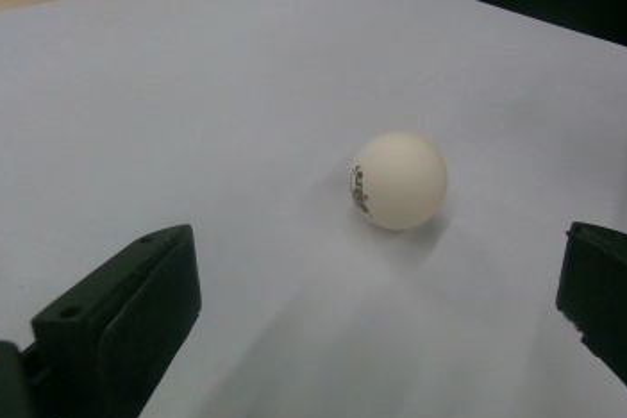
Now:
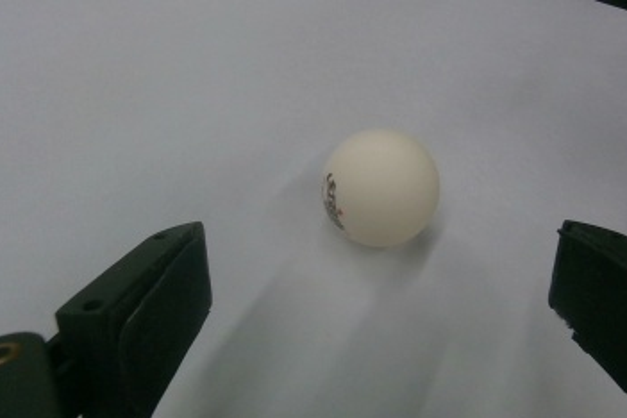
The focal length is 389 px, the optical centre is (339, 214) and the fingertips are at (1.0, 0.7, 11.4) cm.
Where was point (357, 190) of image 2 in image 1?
[380, 180]
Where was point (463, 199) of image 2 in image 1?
[468, 197]
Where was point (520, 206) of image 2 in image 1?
[519, 204]
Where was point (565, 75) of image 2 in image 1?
[559, 97]
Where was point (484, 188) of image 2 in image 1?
[487, 189]
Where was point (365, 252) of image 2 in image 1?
[384, 235]
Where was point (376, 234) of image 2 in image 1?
[395, 216]
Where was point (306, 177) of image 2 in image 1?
[333, 176]
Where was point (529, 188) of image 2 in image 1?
[527, 190]
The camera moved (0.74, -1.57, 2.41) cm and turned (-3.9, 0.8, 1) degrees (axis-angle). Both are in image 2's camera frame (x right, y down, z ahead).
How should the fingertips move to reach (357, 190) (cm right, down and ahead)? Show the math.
Same point in image 1: (380, 180)
Lens distortion: small
Corrected for the turn = (380, 180) rotated by (3.9, -0.8, -1) degrees = (374, 153)
Shift in y = 153 - 190 = -37 px
Pixels from centre = 153 - 214 = -61 px
Depth = (focal length × move down - pixels from centre × move ahead) / shift = (389 × (-1.57) - (-61) × 2.41) / (-37) = (-610.73 - (-147.01)) / (-37) = -463.72 / (-37) = 12.5 cm
Right of the camera = (x - centre x) × depth / focal length = (357 - 339) × 12.5 / 389 = 0.6 cm
Down from the camera = (y - centre y) × depth / focal length = (190 - 214) × 12.5 / 389 = -0.8 cm
From the fingertips = (right, down, depth) - fingertips = (0.6, -0.8, 12.5) - (1.0, 0.7, 11.4) = (-0.4, -1.5, 1.1) cm
Between the fingers? no
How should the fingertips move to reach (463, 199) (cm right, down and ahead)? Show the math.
Same point in image 1: (468, 197)
Lens distortion: small
Corrected for the turn = (468, 197) rotated by (3.9, -0.8, -1) degrees = (462, 168)
Shift in y = 168 - 199 = -31 px
Pixels from centre = 168 - 214 = -46 px
Depth = (focal length × move down - pixels from centre × move ahead) / shift = (389 × (-1.57) - (-46) × 2.41) / (-31) = (-610.73 - (-110.86)) / (-31) = -499.87 / (-31) = 16.1 cm
Right of the camera = (x - centre x) × depth / focal length = (463 - 339) × 16.1 / 389 = 5.1 cm
Down from the camera = (y - centre y) × depth / focal length = (199 - 214) × 16.1 / 389 = -0.6 cm
From the fingertips = (right, down, depth) - fingertips = (5.1, -0.6, 16.1) - (1.0, 0.7, 11.4) = (4.1, -1.3, 4.7) cm
Between the fingers? no
